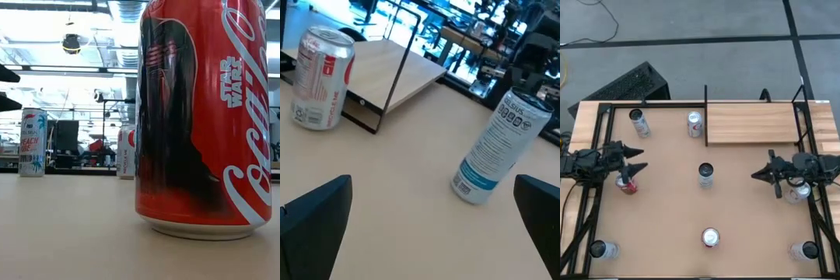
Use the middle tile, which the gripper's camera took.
Prompt: Give me the width of the red-and-white can at (322, 78), please. I need it in millimeters.
Response: Around 68mm

Prompt: depth from camera for the red-and-white can at (322, 78)
I need it in millimeters.
Response: Around 318mm

Prompt: I need the length of the red-and-white can at (322, 78). I need it in millimeters.
Response: Around 141mm

Prompt: depth from camera for the slim can at (498, 144)
I need it in millimeters.
Response: Around 319mm

